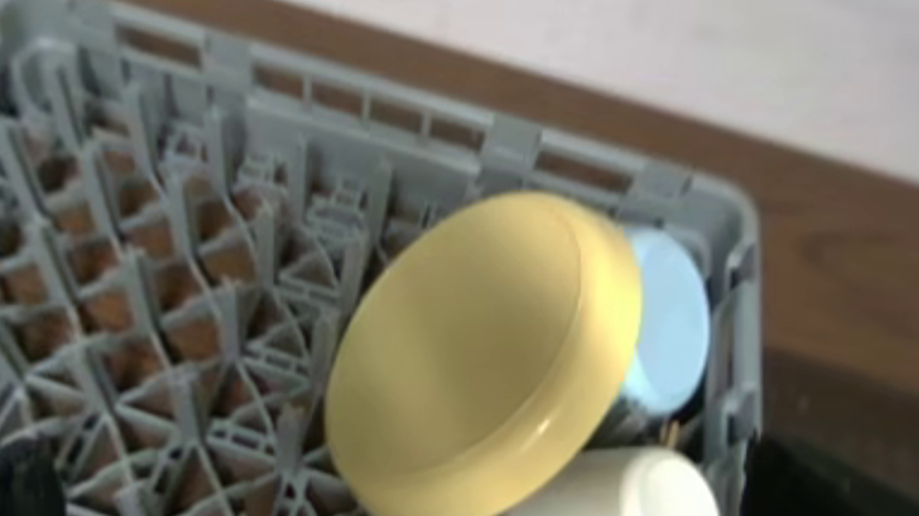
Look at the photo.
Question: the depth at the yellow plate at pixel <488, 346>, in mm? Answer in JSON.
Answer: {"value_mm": 354}

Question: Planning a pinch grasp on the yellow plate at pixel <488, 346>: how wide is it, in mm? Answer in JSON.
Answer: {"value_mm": 169}

